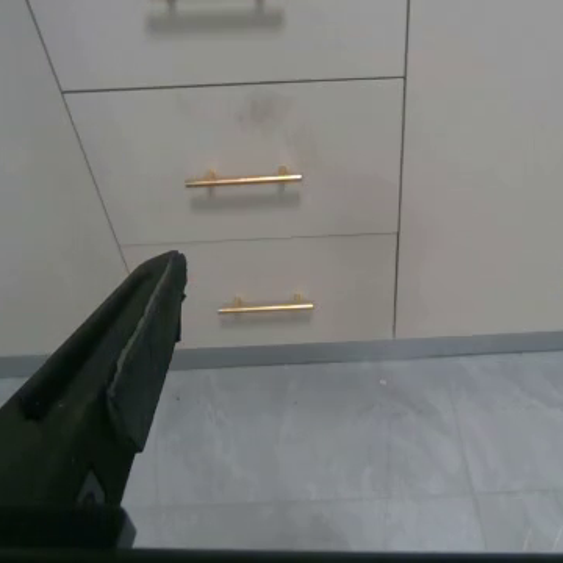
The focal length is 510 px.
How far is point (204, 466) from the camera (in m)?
0.82
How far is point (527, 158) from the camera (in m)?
0.75
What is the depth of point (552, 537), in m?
0.75
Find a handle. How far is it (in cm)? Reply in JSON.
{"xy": [282, 179], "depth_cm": 71.7}
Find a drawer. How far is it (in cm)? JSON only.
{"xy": [318, 127], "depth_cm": 68.2}
